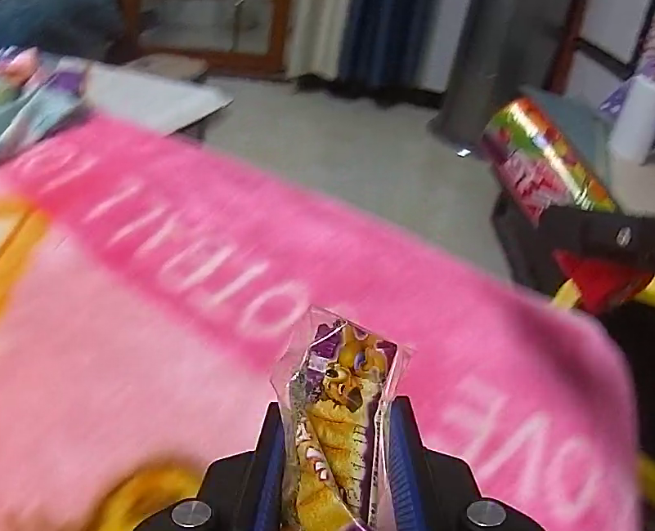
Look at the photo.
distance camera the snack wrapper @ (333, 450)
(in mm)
102mm.
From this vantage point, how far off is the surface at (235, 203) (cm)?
34.7cm.
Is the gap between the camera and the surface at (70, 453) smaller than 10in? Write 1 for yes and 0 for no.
1
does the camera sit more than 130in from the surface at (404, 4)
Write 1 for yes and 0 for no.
0
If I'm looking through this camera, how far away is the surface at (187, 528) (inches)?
2.8in.
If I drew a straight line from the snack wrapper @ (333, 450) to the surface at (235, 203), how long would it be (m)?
0.266m.
